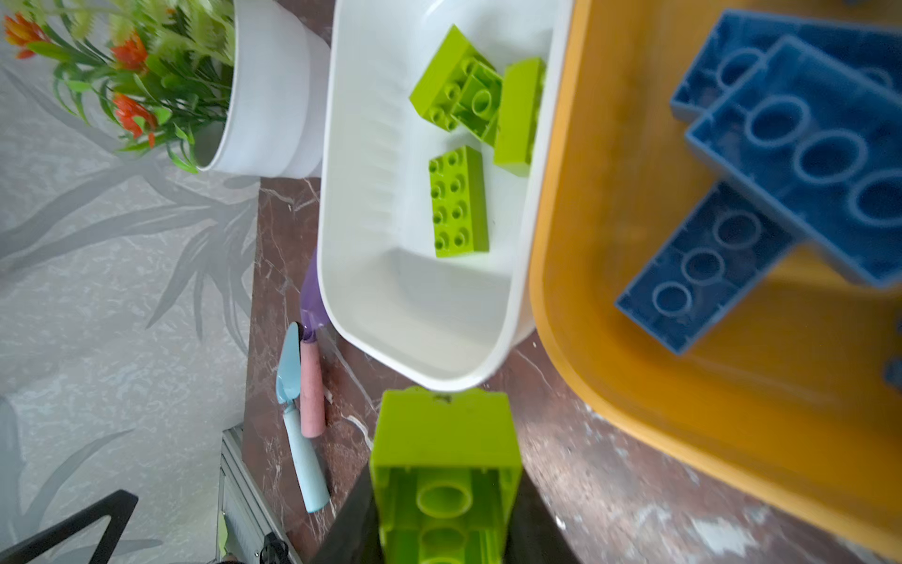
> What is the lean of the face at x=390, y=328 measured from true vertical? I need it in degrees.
5
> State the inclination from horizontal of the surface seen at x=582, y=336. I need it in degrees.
82
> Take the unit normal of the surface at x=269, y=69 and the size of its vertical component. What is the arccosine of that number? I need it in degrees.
82
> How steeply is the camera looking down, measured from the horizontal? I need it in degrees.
52
